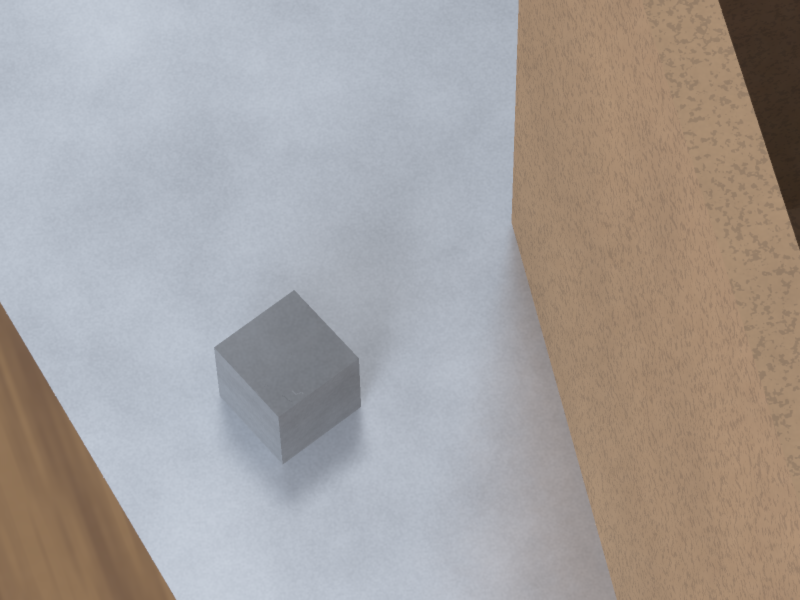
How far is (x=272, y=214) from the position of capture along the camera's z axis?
0.878 m

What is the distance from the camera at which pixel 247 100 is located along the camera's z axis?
0.895 m

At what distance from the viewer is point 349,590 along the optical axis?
826 millimetres

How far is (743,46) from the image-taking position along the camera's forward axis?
80.3cm

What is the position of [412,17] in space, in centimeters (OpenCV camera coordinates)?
(0.3, -7.3, 90.7)

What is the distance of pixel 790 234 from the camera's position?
0.617 meters

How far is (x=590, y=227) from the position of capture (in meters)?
0.753

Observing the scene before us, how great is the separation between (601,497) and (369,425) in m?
0.065

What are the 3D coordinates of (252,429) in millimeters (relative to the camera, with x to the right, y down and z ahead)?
(-36, 31, 846)

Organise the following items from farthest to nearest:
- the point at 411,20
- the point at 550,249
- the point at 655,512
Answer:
1. the point at 411,20
2. the point at 550,249
3. the point at 655,512

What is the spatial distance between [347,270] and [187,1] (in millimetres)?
92

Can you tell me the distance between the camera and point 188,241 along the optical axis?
0.874 metres

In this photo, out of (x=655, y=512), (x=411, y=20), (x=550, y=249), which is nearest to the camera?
(x=655, y=512)

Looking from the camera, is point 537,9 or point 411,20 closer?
point 537,9

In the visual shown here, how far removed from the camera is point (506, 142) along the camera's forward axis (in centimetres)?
88.7

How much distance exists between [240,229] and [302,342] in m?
0.055

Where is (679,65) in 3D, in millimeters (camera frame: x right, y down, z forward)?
(51, -43, 635)

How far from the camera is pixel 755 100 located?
82.5 cm

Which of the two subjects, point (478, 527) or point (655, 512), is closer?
point (655, 512)

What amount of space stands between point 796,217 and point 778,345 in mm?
270

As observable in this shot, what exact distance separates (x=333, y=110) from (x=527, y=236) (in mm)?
71

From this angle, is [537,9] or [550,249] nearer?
[537,9]

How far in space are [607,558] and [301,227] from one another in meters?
0.119
